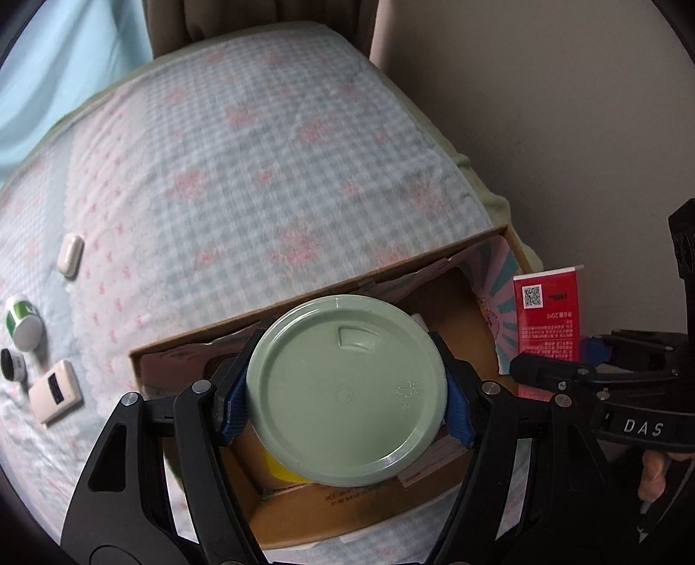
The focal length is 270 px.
Query: Give me the range from the camera to point <286, 378>.
Result: 7.9 cm
Query: Does point <314, 389> appear closer to the camera than point <236, 337> in this picture? Reply YES or NO.
Result: YES
Query: Determine the distance from point <236, 337> to point <528, 410>.
Result: 17.0 cm
Query: Point <176, 459> — depth?
Result: 12.1 cm
Query: Does point <528, 410> appear closer to the camera than point <448, 257> in this picture? Reply YES or NO.
Result: YES
Query: Along the viewing direction, how far away is point <320, 274>?
Result: 26.8 cm
Query: Please give distance of point <286, 378> from point <320, 274>.
Result: 19.1 cm
